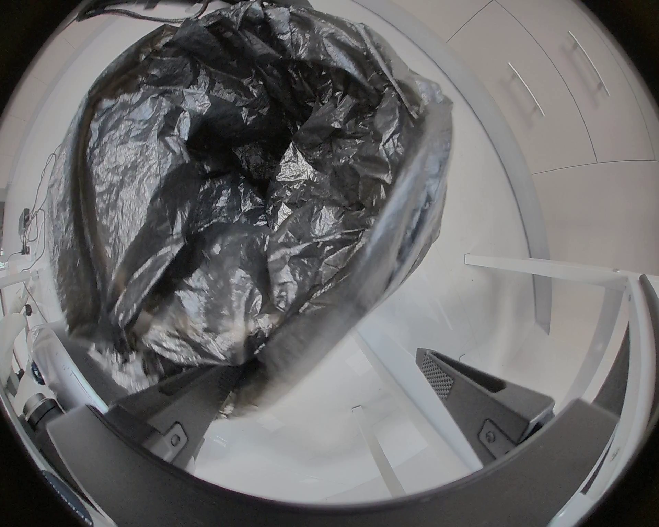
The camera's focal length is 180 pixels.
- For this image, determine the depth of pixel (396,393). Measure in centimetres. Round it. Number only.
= 42
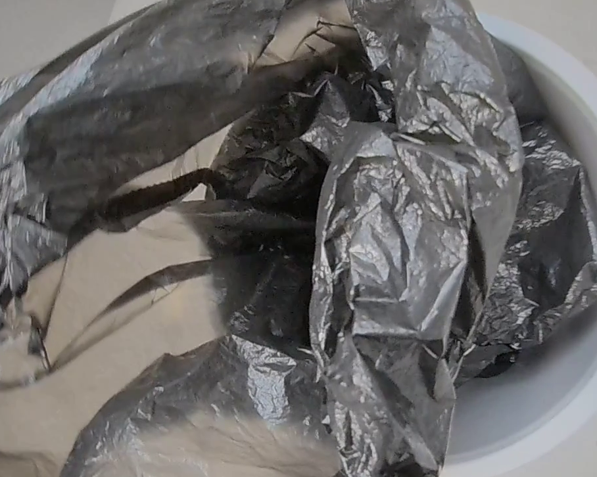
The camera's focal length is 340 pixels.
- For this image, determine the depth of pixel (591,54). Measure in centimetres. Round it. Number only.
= 28
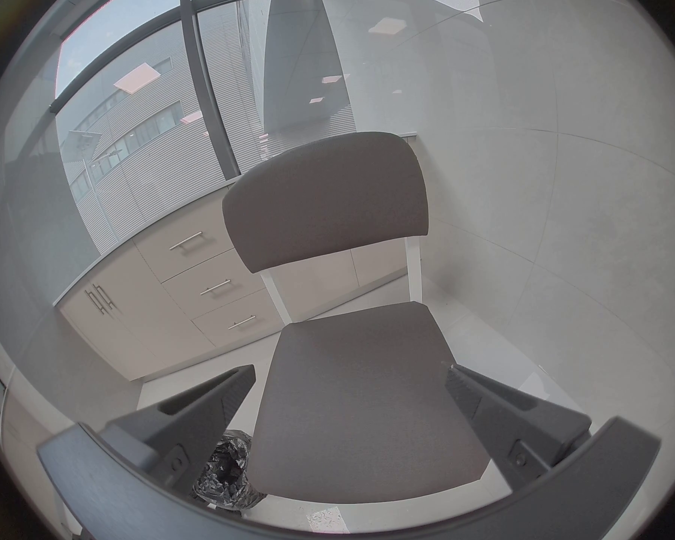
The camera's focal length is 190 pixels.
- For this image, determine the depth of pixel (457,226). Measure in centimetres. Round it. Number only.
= 73
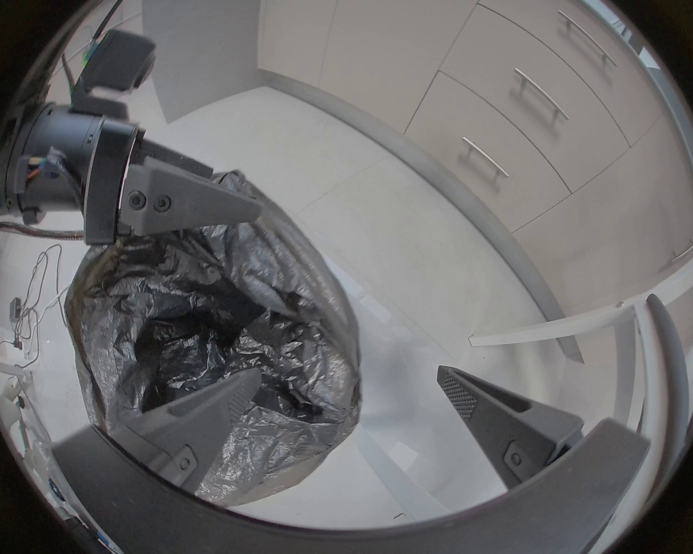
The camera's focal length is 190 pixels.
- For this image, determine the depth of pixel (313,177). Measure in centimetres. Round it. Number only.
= 48
